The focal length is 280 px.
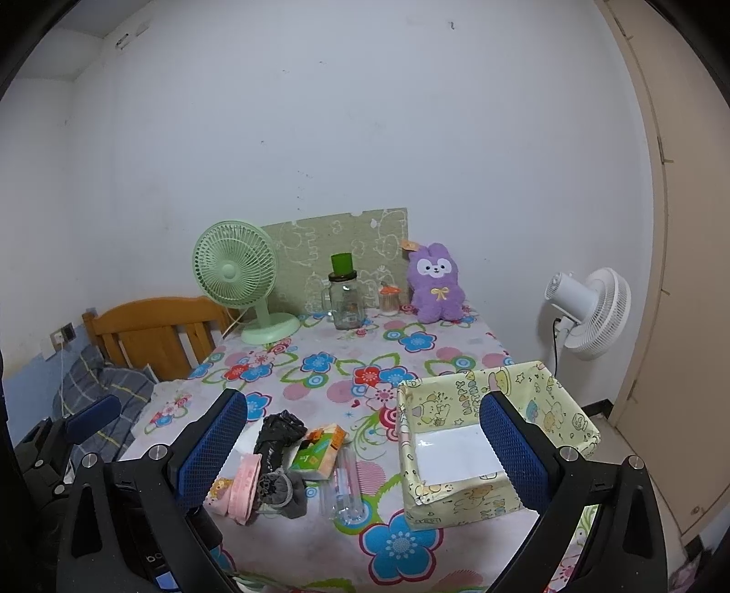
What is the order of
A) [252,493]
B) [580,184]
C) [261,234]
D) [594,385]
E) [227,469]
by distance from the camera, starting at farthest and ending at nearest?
1. [594,385]
2. [580,184]
3. [261,234]
4. [227,469]
5. [252,493]

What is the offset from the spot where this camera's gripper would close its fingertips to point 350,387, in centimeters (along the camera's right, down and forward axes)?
(-2.3, 9.7, 35.9)

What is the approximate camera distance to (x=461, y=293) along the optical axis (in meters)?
0.696

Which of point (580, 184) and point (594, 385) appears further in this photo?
point (594, 385)

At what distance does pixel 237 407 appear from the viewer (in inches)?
3.98

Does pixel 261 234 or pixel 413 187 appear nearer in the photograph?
pixel 261 234

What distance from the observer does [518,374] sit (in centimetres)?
31.8

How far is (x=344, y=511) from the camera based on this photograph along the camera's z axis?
9.88 inches

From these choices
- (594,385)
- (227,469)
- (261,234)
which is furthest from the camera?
(594,385)

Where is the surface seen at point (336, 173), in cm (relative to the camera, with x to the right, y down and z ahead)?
(-7.3, -38.3, 70.7)

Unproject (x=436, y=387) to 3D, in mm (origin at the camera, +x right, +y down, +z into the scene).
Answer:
(90, 91, 326)

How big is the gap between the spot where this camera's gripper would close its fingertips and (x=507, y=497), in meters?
0.212

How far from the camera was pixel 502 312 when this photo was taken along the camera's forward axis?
2.732 ft

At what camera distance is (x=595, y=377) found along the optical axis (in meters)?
0.944

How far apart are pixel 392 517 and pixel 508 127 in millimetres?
947

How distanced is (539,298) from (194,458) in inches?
38.79

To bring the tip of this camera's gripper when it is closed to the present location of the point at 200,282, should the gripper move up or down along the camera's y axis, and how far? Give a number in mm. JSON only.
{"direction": "up", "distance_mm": 111}

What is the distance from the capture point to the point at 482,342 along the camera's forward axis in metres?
0.572

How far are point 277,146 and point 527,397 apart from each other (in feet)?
2.732

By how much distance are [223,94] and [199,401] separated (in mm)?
874

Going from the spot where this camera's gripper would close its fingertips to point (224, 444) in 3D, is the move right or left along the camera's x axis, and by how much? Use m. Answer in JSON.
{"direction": "left", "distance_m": 0.053}

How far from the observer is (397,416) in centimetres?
28.2

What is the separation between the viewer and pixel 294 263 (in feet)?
2.653

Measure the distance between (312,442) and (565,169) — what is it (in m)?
1.002

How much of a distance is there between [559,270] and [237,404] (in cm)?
98.9

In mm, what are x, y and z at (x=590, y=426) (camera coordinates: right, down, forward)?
(224, 112, 192)

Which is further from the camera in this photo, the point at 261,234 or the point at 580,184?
the point at 580,184
